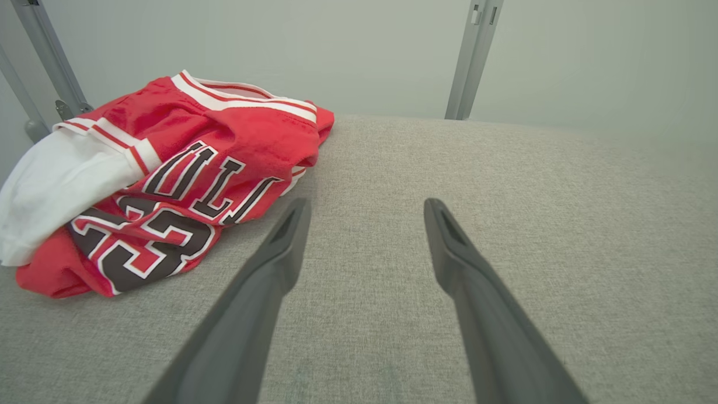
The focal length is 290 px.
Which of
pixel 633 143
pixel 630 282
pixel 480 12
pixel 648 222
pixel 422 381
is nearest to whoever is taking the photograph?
pixel 422 381

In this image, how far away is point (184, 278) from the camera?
0.199 meters

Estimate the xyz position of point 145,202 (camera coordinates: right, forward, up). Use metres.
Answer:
(-0.147, 0.192, 0.000)

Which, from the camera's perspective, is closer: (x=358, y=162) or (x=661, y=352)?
(x=661, y=352)

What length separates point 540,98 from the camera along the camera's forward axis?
70.8cm

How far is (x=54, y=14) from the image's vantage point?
589mm

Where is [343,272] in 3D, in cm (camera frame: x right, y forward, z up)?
(-1.1, 20.7, -5.0)

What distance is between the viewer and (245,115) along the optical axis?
201 mm

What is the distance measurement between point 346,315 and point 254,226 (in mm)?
107

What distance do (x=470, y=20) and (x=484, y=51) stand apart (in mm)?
79

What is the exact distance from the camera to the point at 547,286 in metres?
0.204

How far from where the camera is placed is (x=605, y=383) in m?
0.162

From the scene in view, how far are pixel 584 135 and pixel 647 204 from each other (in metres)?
0.181

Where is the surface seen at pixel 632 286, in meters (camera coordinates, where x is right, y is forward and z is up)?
(0.202, 0.205, -0.063)

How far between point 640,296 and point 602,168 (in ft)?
0.619

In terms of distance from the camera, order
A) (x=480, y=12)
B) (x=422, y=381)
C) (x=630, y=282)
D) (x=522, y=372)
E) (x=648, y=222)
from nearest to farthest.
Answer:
(x=522, y=372) → (x=422, y=381) → (x=630, y=282) → (x=648, y=222) → (x=480, y=12)

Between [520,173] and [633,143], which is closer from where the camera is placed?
[520,173]

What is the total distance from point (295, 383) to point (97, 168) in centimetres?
19.3

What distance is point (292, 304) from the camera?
7.41 inches

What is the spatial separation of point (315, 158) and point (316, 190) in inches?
1.66

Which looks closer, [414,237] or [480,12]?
[414,237]

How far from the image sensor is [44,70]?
25.46 inches

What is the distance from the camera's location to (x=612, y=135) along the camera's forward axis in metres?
0.433
